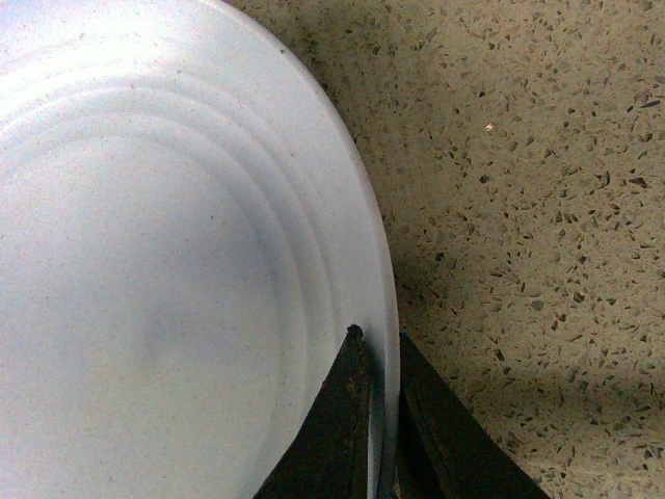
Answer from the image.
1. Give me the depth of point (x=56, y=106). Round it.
approximately 14 cm
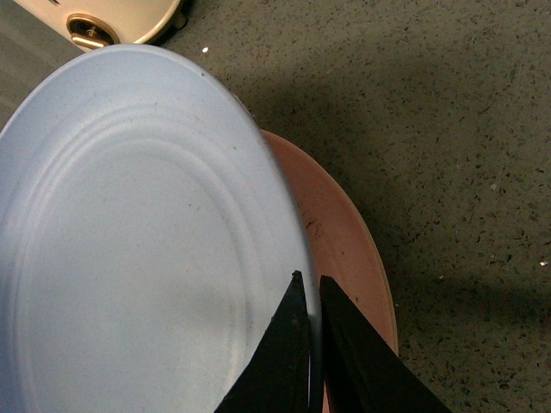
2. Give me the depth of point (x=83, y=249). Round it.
approximately 16 cm
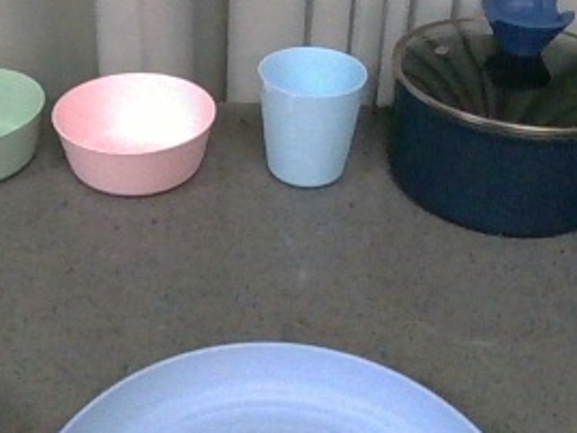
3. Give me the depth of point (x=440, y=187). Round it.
approximately 58 cm
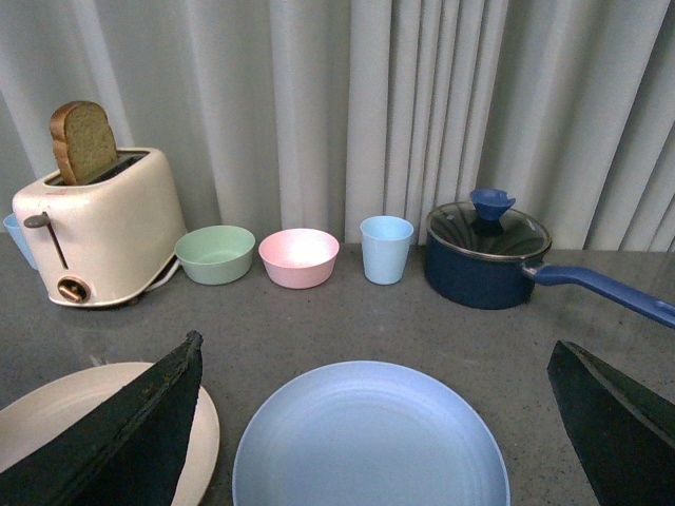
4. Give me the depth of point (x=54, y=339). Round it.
approximately 51 cm
